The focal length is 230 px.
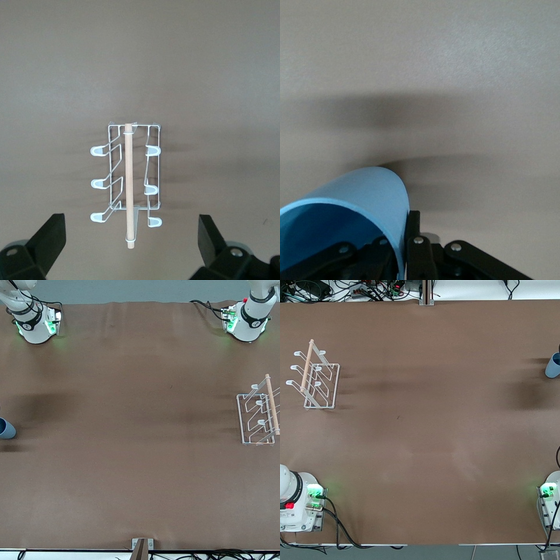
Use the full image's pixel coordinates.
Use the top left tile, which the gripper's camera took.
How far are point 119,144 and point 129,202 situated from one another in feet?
0.64

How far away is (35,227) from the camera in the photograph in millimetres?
637

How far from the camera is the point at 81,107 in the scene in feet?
1.93

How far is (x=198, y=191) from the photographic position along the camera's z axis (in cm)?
60.5

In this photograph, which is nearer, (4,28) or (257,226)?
(4,28)

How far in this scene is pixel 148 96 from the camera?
577mm

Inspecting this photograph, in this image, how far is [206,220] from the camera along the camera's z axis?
0.463ft

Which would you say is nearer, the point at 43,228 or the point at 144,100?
the point at 43,228

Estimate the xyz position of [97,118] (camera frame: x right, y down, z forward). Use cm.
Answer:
(-11.1, -5.5, 58.9)

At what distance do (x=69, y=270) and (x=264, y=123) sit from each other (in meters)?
0.68

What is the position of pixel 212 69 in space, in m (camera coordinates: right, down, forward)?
(0.180, -0.177, 0.561)

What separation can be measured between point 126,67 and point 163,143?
0.21 meters

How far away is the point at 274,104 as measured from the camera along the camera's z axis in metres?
0.57

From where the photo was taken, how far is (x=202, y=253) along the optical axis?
0.467 feet

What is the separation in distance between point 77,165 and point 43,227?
0.49 meters

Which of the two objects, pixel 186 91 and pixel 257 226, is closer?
pixel 186 91

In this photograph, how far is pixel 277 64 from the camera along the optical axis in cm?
55.3

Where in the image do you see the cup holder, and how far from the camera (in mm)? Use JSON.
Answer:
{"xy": [150, 190], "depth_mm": 445}
